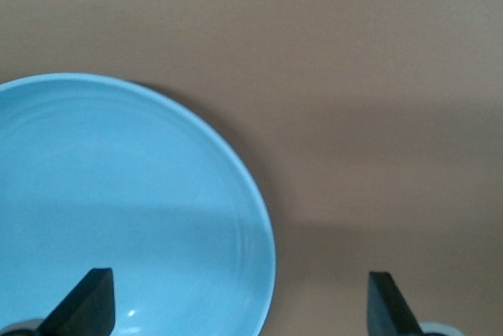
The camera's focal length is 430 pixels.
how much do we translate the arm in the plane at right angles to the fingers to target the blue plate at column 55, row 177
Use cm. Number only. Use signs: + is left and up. [+10.9, +2.1]
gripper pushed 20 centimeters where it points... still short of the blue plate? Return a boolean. false
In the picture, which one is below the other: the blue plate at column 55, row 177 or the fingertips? the fingertips
